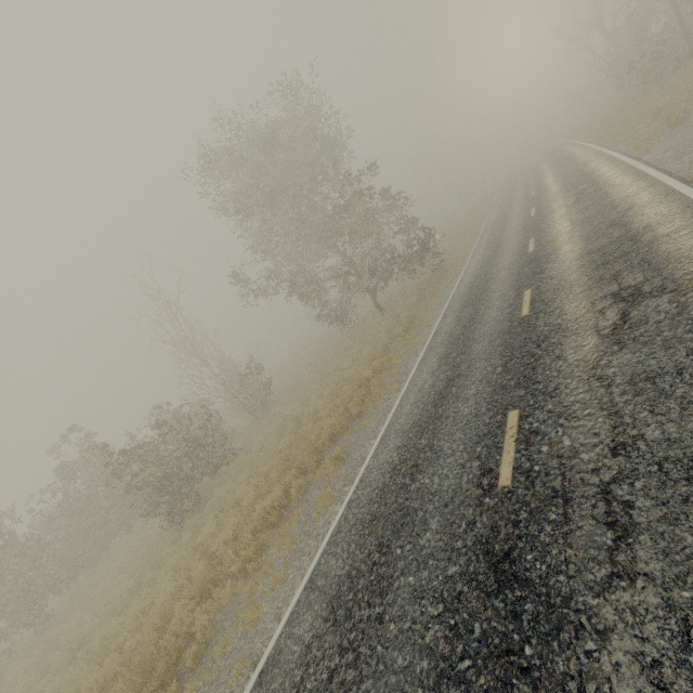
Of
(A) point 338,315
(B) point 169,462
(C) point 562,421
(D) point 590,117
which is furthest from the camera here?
(D) point 590,117

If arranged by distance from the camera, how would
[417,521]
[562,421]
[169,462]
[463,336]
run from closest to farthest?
[562,421] < [417,521] < [463,336] < [169,462]

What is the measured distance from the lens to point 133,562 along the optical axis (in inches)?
579

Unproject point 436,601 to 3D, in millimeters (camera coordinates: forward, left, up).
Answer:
(3855, -1006, -2837)

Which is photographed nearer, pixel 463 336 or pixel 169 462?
pixel 463 336

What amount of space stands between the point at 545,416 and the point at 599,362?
1.20 meters

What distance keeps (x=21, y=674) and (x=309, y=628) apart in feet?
52.8

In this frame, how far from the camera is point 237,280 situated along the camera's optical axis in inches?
818

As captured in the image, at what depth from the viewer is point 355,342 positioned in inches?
876

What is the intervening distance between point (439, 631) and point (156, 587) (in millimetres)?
11014

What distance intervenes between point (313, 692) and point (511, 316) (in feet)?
26.3

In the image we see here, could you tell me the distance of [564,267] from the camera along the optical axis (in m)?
8.87

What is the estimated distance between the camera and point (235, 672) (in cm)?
538

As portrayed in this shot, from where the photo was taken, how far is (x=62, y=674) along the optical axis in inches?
410

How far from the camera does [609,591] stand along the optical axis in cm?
288

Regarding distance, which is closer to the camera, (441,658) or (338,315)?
(441,658)

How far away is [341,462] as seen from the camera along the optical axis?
9250 mm

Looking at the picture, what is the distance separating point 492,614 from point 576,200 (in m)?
14.8

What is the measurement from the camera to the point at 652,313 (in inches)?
209

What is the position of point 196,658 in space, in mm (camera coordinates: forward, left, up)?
(6461, 2796, -5825)

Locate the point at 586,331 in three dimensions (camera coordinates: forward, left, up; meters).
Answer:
(6.03, -4.17, 0.25)

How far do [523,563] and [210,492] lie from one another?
15028mm

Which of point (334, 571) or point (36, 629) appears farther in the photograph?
point (36, 629)
